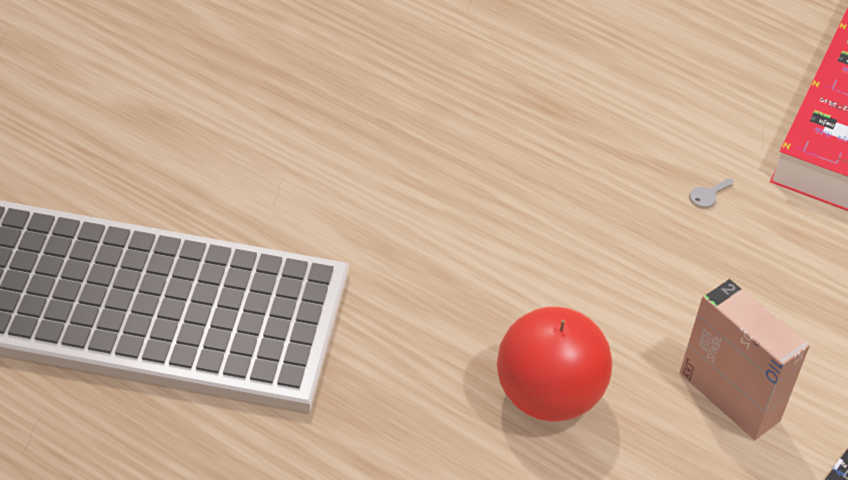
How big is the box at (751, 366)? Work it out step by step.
Actual size: about 8.2 cm
Edges: (695, 320), (789, 398)
Size in the image = sqrt((789 - 695)^2 + (398 - 320)^2) = 122 px
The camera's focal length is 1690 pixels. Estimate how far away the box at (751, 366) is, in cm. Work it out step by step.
Distance = focal length * actual size / size in the image = 1690 * 8.2 / 122 = 113.6 cm
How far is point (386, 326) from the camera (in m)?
1.213
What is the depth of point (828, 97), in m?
1.355
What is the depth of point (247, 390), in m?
1.151
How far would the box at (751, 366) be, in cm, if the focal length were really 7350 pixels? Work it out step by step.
Distance = focal length * actual size / size in the image = 7350 * 8.2 / 122 = 494.0 cm
